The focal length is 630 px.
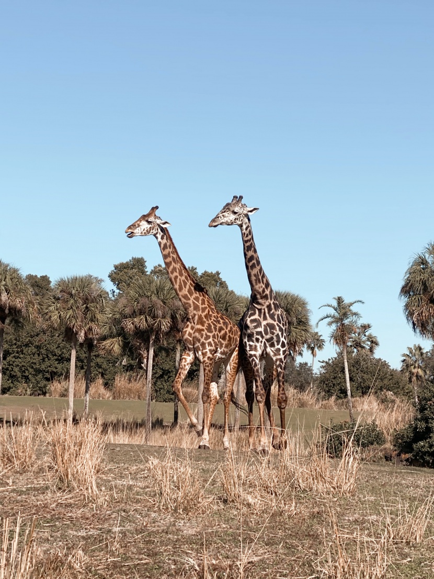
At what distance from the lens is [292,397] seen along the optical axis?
1487 inches

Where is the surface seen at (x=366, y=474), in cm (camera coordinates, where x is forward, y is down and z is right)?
(886, 257, 208)

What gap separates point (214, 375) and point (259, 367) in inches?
44.9

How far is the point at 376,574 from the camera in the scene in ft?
15.1

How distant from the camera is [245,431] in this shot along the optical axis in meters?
15.3

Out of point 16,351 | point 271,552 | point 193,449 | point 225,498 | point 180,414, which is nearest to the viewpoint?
point 271,552

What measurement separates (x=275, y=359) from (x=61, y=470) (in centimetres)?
468

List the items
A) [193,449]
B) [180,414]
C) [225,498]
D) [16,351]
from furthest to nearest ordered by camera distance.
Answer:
[16,351], [180,414], [193,449], [225,498]

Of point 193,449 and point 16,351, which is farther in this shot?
point 16,351

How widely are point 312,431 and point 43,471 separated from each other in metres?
3.61

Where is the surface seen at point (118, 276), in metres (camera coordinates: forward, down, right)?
(74.12, -1.56, -11.52)

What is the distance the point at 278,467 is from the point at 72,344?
22.0 metres

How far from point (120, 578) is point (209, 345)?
6645 millimetres

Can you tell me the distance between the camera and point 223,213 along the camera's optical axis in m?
11.3

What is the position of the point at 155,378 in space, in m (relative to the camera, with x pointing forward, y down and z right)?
(43.78, 6.12, -4.24)

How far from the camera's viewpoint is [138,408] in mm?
32812

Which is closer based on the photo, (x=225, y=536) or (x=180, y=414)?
(x=225, y=536)

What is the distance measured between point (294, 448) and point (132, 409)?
24.2 metres

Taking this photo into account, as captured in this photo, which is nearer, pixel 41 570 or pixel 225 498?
pixel 41 570

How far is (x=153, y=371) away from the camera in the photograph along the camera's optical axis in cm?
4362

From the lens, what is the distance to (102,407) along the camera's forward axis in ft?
105

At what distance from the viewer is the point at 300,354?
2986 centimetres

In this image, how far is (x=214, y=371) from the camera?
11859mm
